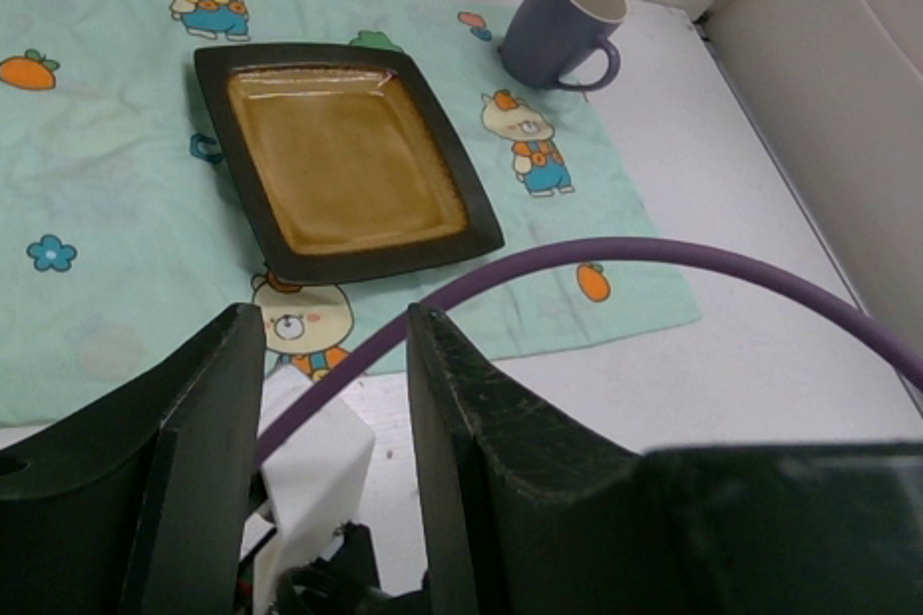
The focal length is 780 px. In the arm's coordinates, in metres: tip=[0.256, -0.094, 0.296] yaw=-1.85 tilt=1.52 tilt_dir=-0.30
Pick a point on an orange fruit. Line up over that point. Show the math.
Orange fruit: at (30, 72)
Spot straight below the gripper: (102, 598)
Gap right in the image ~ -0.106 m
Gap up in the image ~ 0.308 m
Image right, in the arm's axes = (cos(yaw), sin(yaw)) = (cos(-1.85), sin(-1.85)) = (-0.276, -0.961)
Image up, in the arm's axes = (-sin(yaw), cos(yaw)) = (0.961, -0.276)
Move = gap right * image right + gap up * image up = -0.106 * (-0.276, -0.961) + 0.308 * (0.961, -0.276) = (0.325, 0.017) m
Target = tip + move = (0.256, -0.094) + (0.325, 0.017) = (0.581, -0.077) m
Length of the move = sqrt(0.325**2 + 0.017**2) = 0.325 m
Lined up to begin with (within 0.02 m)? 0.325 >= 0.02, so no
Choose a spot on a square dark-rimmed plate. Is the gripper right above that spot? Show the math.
Square dark-rimmed plate: at (353, 176)
Spot straight below the gripper: (102, 598)
Gap right in the image ~ 0.123 m
Gap up in the image ~ 0.293 m
Image right, in the arm's axes = (cos(yaw), sin(yaw)) = (cos(-1.85), sin(-1.85)) = (-0.276, -0.961)
Image up, in the arm's axes = (-sin(yaw), cos(yaw)) = (0.961, -0.276)
Move = gap right * image right + gap up * image up = 0.123 * (-0.276, -0.961) + 0.293 * (0.961, -0.276) = (0.248, -0.199) m
Target = tip + move = (0.256, -0.094) + (0.248, -0.199) = (0.504, -0.293) m
Length of the move = sqrt(0.248**2 + (-0.199)**2) = 0.318 m
Lined up (within 0.02 m)? 0.318 >= 0.02, so no
